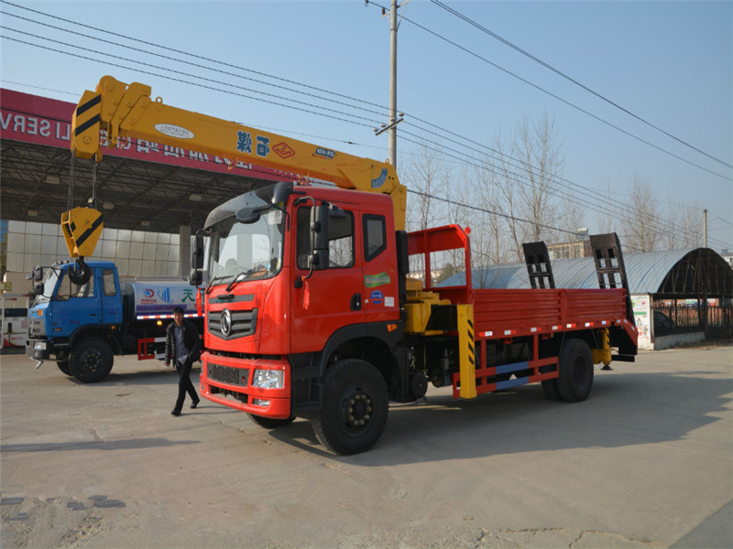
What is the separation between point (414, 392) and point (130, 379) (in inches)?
353

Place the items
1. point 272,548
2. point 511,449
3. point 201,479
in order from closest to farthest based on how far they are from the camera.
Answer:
point 272,548, point 201,479, point 511,449

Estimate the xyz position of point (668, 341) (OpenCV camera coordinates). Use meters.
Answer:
(12.54, 2.80, 20.94)

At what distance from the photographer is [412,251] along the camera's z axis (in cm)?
766

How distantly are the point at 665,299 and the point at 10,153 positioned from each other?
26.4m

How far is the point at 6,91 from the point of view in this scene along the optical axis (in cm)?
1556

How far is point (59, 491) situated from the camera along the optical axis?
15.0 ft

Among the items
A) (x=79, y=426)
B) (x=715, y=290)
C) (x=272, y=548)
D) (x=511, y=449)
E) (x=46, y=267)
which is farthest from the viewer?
(x=715, y=290)

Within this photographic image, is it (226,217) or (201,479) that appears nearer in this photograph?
(201,479)

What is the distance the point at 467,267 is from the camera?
6.59 meters

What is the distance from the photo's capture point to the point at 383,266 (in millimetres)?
5984

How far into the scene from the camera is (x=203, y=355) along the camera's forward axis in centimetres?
627

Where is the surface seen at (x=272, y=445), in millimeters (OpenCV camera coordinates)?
(-1137, 2069, 6105)

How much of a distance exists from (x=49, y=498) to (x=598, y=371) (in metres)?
12.5

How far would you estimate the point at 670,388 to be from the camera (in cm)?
995

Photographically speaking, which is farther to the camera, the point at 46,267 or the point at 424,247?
the point at 46,267

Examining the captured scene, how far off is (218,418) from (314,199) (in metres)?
4.08

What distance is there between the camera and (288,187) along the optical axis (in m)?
5.25

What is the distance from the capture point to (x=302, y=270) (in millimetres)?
5246

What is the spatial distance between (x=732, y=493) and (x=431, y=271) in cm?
496

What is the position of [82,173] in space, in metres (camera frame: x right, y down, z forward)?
(-12.15, -4.34, 21.61)

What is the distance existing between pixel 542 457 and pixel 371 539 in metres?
2.62
